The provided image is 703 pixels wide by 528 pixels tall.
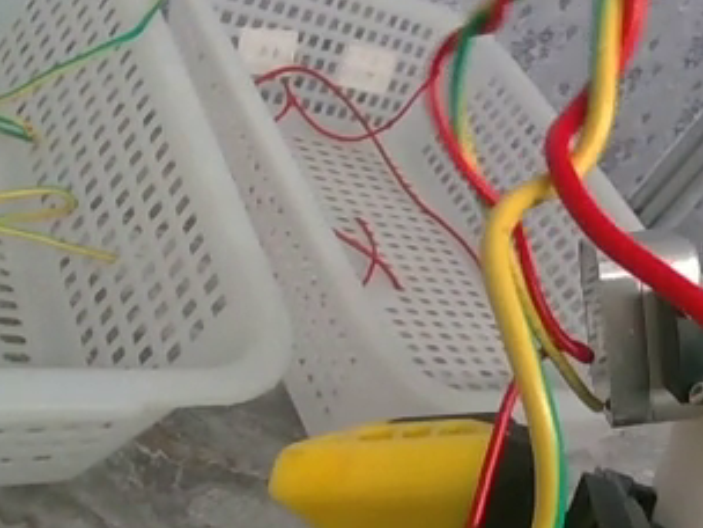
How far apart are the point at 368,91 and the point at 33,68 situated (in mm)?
237

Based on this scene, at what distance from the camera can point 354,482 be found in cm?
25.0

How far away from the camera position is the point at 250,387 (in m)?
0.294

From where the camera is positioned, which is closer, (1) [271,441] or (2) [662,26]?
(1) [271,441]

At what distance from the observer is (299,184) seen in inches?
15.41

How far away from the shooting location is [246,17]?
576 mm

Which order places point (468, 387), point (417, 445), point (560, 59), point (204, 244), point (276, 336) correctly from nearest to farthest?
1. point (417, 445)
2. point (276, 336)
3. point (204, 244)
4. point (468, 387)
5. point (560, 59)

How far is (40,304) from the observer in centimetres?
41.0

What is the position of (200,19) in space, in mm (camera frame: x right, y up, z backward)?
(-69, 114, -454)

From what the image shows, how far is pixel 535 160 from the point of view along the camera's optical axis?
0.606 metres

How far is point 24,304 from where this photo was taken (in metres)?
0.407

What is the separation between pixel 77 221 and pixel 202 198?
0.274 feet

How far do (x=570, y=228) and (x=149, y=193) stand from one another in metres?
0.290

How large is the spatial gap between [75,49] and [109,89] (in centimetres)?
4.4

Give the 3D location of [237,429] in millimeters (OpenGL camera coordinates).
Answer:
(-51, -75, -421)

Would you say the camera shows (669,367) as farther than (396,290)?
No

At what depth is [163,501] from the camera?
14.75 inches

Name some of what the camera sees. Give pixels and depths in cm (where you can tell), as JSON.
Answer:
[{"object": "twisted cables", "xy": [516, 211]}, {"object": "baskets", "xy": [93, 408], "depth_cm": 25.9}]
